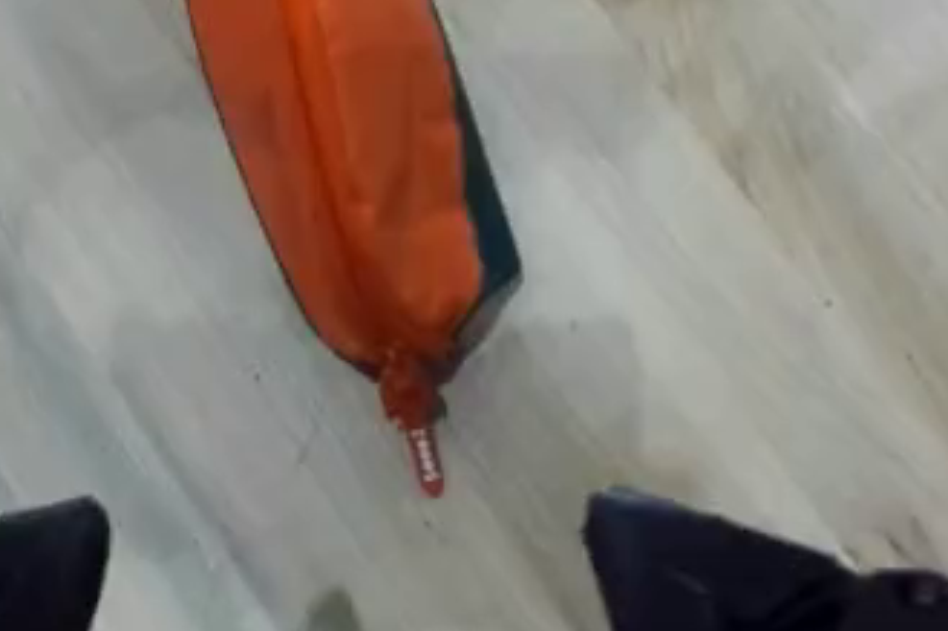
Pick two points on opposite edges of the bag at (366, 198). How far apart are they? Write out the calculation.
True span ~ 8.0 cm
Edges: (266, 235), (486, 156)
Span in pixels = sqrt((486 - 266)**2 + (235 - 156)**2) = 234 px
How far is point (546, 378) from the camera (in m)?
0.377
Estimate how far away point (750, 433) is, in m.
0.365
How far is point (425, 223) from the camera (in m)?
0.335
